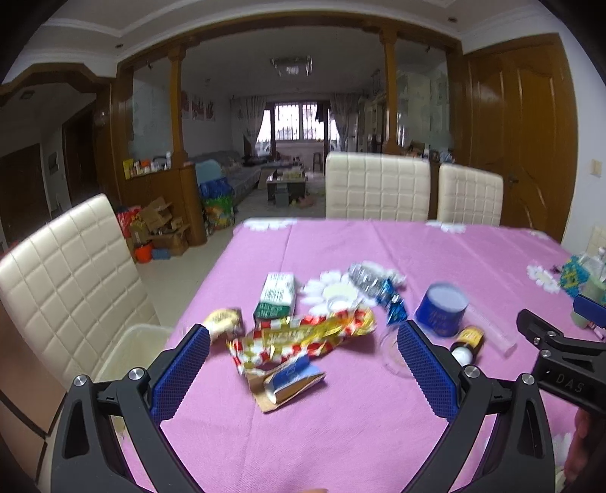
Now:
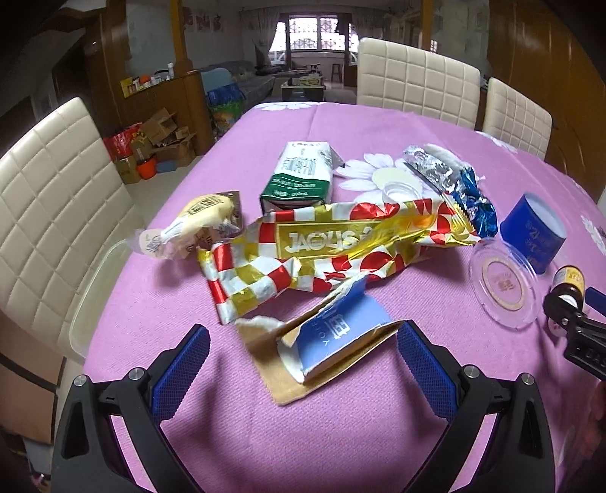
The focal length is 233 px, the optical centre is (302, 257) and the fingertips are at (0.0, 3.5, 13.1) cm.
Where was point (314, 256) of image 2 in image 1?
[282, 345]
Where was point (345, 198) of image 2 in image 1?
[303, 309]
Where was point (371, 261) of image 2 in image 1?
[312, 347]
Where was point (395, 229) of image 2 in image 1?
[327, 328]
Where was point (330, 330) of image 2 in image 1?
[290, 379]
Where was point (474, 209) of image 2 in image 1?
[389, 305]
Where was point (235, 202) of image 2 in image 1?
[239, 315]
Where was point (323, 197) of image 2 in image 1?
[287, 314]
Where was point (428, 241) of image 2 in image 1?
[343, 334]
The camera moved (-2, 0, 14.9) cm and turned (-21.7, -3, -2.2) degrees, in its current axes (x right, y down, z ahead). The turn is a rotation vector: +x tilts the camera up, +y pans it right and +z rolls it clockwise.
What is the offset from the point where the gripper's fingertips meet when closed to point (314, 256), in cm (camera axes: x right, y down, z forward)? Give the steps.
In image 1: (282, 345)
Lens distortion: too large to triangulate
Depth by eye ≈ 15.1 cm
Right of the camera = (x - centre x) × depth / focal length = (314 - 302) × 15.1 / 233 = 0.8 cm
Down from the camera = (y - centre y) × depth / focal length = (256 - 257) × 15.1 / 233 = -0.1 cm
From the fingertips = (right, down, depth) - fingertips = (0.8, -0.1, 15.1) - (0.0, 3.5, 13.1) = (0.8, -3.6, 2.0) cm
Between the fingers? no
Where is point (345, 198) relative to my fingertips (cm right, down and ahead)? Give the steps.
In image 1: (303, 309)
Lens distortion: small
With the camera's turn undone = (303, 309) rotated by (21.7, 3, 2.2) degrees = (315, 220)
Shift in x = 315 - 345 = -30 px
Pixels from centre = 315 - 302 = 13 px
Depth = (focal length × move right - pixels from centre × move ahead) / shift = (233 × (-2) - 13 × 14.9) / (-30) = (-466 - 193.7) / (-30) = -659.7 / (-30) = 22.0 cm
Right of the camera ≈ 4.2 cm
Down from the camera ≈ -5.8 cm
From the fingertips = (right, down, depth) - fingertips = (4.2, -5.8, 22.0) - (0.0, 3.5, 13.1) = (4.2, -9.3, 8.9) cm
Between the fingers? no
